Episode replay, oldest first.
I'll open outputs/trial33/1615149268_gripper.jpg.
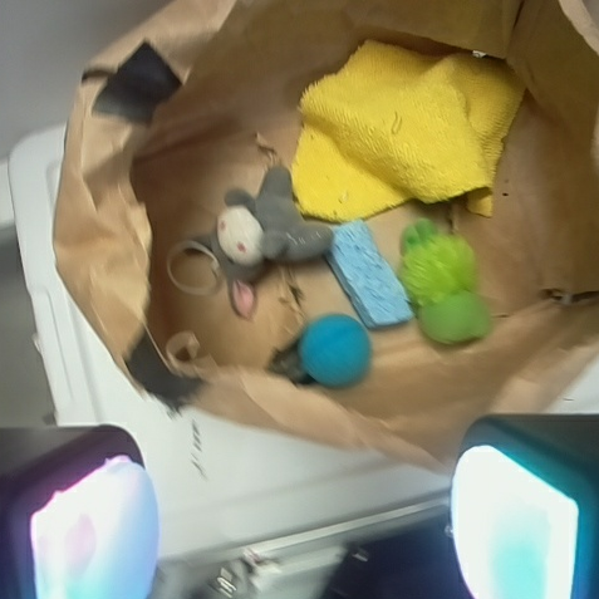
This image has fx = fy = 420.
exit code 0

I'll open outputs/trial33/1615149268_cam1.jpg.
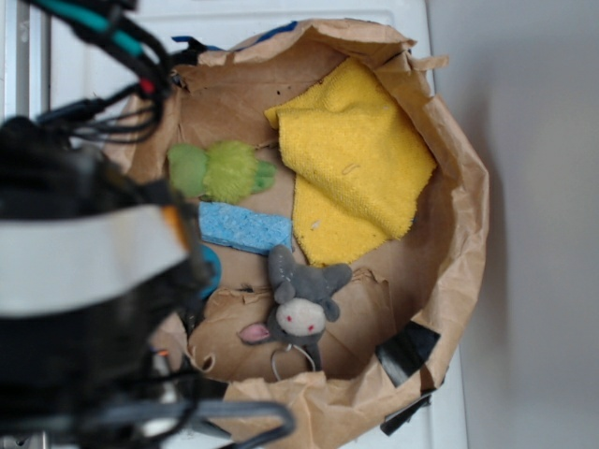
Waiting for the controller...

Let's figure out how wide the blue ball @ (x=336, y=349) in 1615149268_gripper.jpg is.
approx. 0.041 meters
